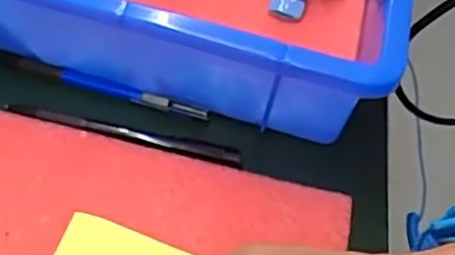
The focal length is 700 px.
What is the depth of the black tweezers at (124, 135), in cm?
41.1
